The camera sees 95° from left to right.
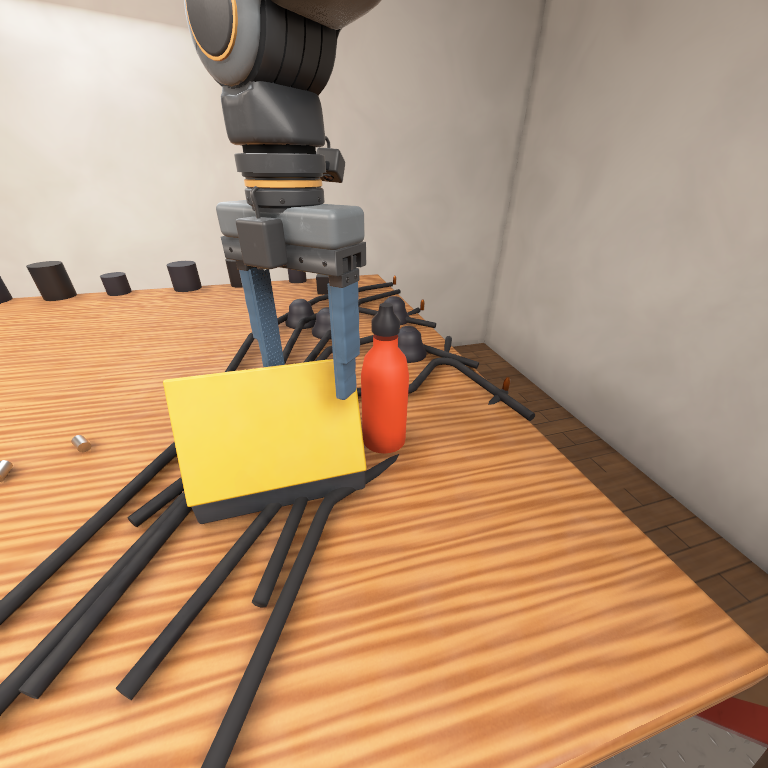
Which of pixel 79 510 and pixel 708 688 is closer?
pixel 708 688

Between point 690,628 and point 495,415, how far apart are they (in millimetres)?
332

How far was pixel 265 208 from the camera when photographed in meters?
0.27

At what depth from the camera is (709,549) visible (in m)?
1.19

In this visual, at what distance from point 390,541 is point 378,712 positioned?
14.4 cm

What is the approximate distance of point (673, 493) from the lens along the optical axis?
1.37m

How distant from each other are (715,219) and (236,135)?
150.0 centimetres

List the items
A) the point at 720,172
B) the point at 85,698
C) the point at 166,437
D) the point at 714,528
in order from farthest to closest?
the point at 714,528
the point at 720,172
the point at 166,437
the point at 85,698

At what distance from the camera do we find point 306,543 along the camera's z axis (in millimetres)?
371

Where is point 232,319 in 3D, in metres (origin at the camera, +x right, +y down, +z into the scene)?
(-0.408, -0.174, 0.935)

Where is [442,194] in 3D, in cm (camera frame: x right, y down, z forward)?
(32.6, -105.6, 193.5)

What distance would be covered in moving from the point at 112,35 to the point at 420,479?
1.98 m

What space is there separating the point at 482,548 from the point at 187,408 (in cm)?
35.2

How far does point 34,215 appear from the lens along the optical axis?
4.941 ft

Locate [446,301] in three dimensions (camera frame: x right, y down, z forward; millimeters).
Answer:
(412, -544, 2290)

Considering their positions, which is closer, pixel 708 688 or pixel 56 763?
pixel 56 763

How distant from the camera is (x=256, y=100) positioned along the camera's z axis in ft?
0.76

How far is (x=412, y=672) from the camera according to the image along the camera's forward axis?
28.9 centimetres

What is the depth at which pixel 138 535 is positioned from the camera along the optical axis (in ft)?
1.28

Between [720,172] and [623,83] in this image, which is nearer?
[720,172]

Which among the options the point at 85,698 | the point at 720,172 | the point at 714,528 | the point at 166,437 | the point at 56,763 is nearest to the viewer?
the point at 56,763

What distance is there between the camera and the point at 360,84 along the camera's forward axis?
1587mm

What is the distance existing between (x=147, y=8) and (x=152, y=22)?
0.04 meters
